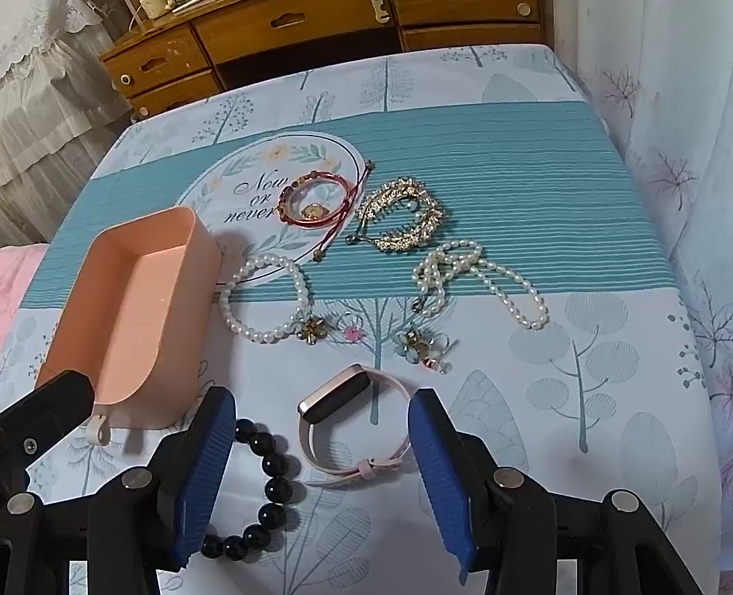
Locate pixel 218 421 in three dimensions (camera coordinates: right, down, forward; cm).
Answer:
(-3.8, 3.3, 9.9)

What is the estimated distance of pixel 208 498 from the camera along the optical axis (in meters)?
0.083

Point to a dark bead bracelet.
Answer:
(273, 489)

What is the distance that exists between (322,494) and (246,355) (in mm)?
109

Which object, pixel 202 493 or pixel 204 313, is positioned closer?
pixel 202 493

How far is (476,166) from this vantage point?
322 mm

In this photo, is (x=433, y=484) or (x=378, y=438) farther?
(x=378, y=438)

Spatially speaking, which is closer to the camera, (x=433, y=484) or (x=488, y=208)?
(x=433, y=484)

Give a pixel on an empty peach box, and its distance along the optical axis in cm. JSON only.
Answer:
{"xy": [132, 321], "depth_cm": 31.1}

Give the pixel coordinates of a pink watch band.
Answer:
(347, 425)

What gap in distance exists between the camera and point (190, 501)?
0.234 ft

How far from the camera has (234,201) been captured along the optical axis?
366mm

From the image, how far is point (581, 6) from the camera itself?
1.541 ft

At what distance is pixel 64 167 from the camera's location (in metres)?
1.089

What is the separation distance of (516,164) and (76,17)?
136.5 cm

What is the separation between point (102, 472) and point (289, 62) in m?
0.981

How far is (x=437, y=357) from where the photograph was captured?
23.9 centimetres

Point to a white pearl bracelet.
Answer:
(267, 297)

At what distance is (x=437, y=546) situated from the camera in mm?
179

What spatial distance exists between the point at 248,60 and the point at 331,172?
78.3 cm

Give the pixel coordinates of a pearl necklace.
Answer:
(484,271)

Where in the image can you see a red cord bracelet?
[317, 197]

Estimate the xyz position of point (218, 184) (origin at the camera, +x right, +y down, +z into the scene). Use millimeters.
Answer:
(-150, -117, 390)
